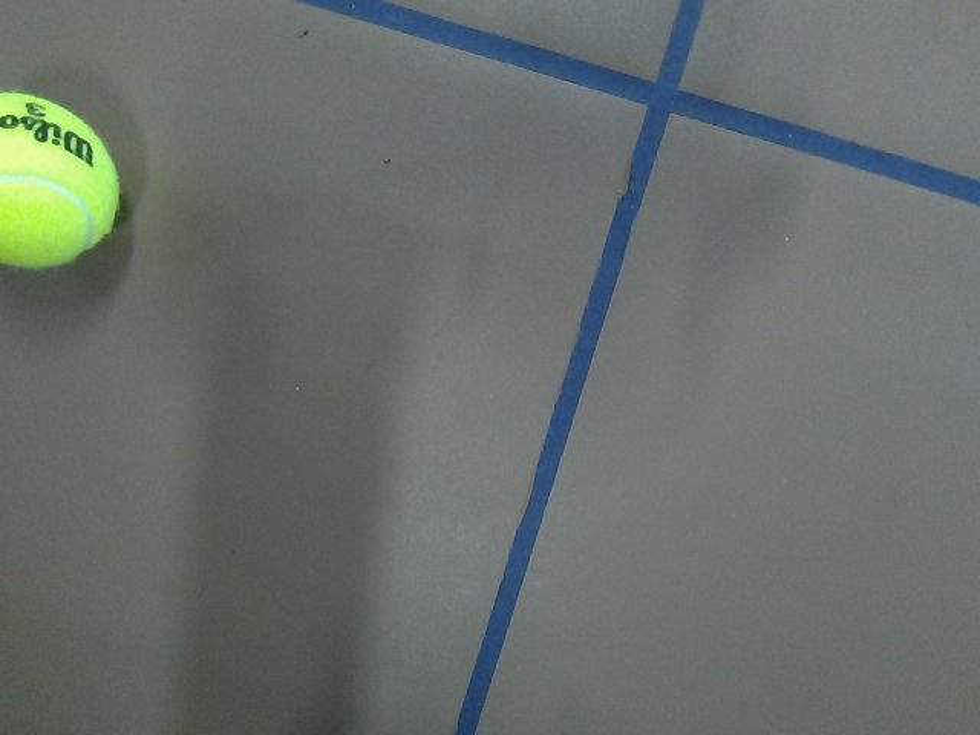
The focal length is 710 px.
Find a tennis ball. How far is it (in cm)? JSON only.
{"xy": [58, 182], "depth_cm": 26.8}
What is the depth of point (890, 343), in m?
0.324
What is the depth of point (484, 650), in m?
0.347
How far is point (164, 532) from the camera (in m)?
0.342
